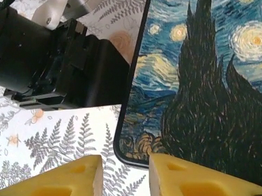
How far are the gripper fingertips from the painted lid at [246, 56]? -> ~4.7 inches
